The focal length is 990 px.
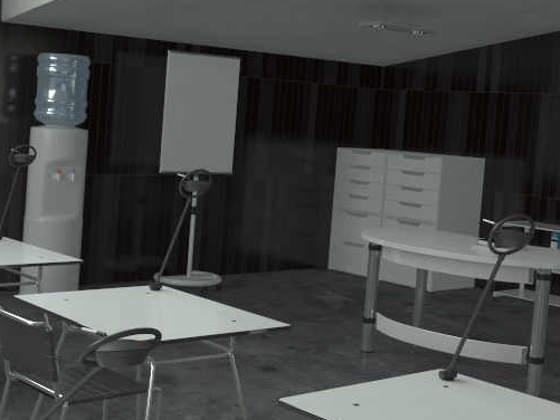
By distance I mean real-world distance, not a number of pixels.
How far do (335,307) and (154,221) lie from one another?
67.0 inches

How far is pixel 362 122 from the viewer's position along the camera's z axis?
31.6 feet

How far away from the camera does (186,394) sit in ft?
16.6

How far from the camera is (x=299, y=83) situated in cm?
903

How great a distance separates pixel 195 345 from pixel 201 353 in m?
0.19

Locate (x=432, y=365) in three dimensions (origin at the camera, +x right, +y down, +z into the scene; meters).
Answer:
(0.91, 0.93, 5.97)

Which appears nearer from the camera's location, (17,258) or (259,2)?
(17,258)

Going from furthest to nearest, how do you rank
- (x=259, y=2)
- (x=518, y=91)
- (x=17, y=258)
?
1. (x=518, y=91)
2. (x=259, y=2)
3. (x=17, y=258)

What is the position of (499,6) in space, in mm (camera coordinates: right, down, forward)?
(1610, -1498, 7211)

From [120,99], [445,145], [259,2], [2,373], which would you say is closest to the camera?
[2,373]

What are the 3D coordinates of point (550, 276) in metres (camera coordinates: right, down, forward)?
(1.44, 0.35, 5.32)

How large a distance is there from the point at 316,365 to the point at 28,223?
2.54 meters

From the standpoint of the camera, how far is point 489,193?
881 cm

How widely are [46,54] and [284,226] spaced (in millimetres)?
3002

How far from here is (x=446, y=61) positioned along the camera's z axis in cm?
915

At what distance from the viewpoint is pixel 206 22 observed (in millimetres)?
7408

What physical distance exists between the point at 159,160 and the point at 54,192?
125cm

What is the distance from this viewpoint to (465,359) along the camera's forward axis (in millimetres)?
6198

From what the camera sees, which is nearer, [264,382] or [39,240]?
[264,382]

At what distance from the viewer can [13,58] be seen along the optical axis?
7195 mm

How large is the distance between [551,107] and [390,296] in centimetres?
209

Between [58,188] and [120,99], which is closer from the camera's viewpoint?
[58,188]

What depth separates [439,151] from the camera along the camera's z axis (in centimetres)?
922
